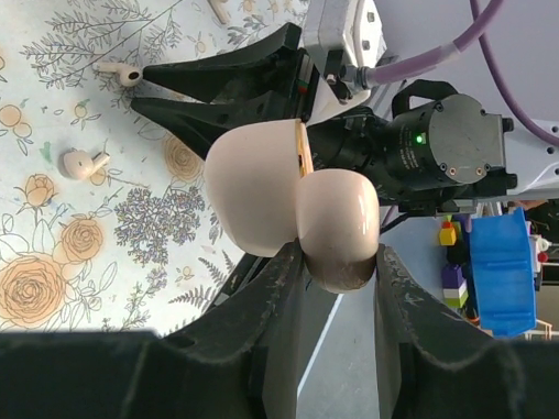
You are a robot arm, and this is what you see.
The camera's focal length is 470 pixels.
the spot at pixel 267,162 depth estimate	131 mm.
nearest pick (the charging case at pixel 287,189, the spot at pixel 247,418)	The spot at pixel 247,418.
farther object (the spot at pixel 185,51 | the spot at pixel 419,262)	The spot at pixel 419,262.
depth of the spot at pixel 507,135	352 mm.
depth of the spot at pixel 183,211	384 mm.
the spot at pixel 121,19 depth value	347 mm.
